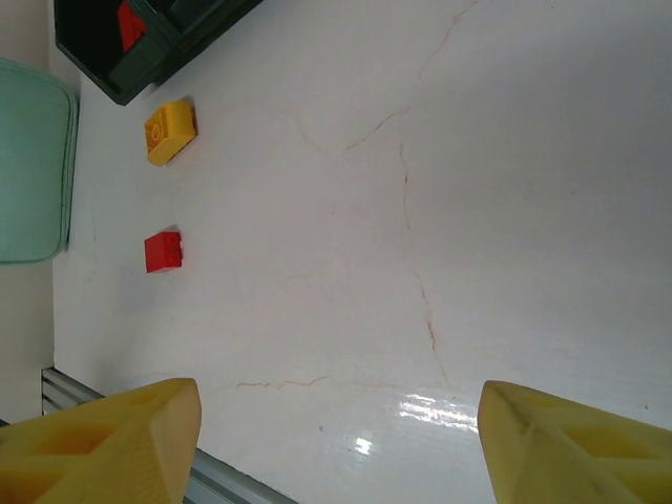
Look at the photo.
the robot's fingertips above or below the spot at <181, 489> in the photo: above
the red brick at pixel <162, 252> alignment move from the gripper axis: 15.2 cm to the left, then 8.7 cm down
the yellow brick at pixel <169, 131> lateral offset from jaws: 13.9 cm to the left
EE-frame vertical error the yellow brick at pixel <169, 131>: 0.9 cm up
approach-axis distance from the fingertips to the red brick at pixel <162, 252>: 24.6 cm
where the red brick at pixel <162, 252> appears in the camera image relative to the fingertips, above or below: above
